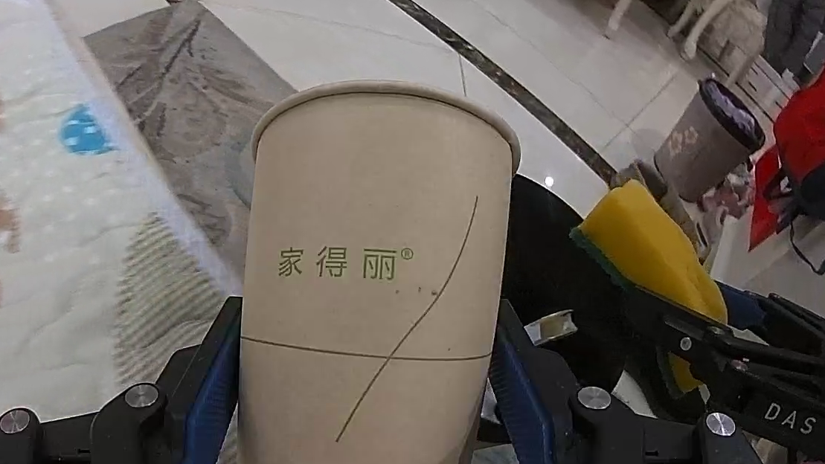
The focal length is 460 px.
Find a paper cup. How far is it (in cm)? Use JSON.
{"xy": [375, 251], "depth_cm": 8.8}
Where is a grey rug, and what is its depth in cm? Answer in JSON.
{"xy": [193, 87], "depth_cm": 91.0}
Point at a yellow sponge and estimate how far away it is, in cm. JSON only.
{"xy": [627, 224], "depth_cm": 17.3}
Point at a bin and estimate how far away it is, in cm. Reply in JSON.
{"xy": [718, 130], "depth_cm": 92.2}
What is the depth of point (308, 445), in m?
0.082
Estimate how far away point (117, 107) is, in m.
0.199
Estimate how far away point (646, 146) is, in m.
1.222
